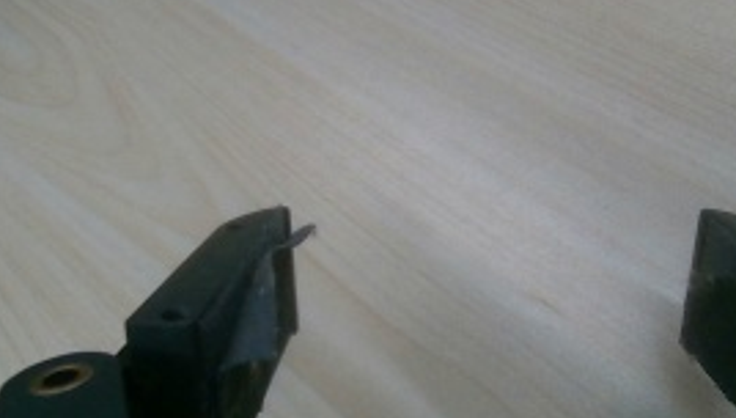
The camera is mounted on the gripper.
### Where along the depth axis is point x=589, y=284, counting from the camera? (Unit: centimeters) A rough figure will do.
12 centimeters

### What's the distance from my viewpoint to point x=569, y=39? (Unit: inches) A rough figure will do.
6 inches

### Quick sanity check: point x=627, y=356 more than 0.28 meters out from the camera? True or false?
false

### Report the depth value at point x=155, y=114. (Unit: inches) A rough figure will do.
7 inches

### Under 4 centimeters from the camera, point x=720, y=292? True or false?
false

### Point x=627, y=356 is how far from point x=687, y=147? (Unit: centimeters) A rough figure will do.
5 centimeters

